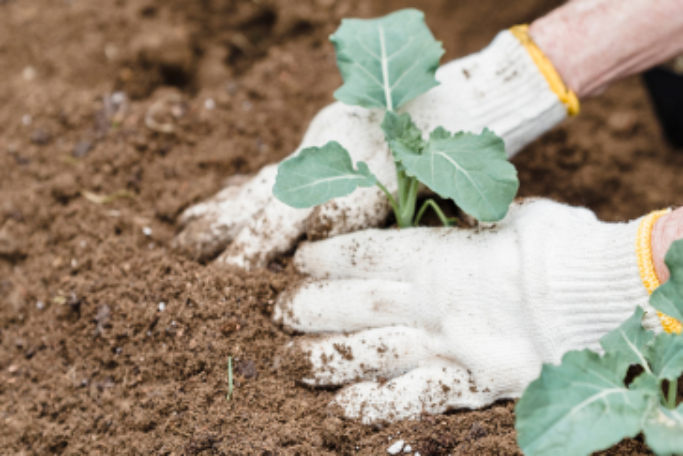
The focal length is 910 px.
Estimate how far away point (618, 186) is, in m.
0.607
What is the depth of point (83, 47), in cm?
62.8
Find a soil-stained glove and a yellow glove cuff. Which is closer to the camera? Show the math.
Soil-stained glove: pixel (453, 104), depth ≈ 50.1 cm
Yellow glove cuff: pixel (652, 273), depth ≈ 42.2 cm
Compare the depths: 42.2 < 50.1
Closer: yellow glove cuff
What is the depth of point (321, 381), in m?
0.461
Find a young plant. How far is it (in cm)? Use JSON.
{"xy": [644, 404], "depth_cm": 37.6}
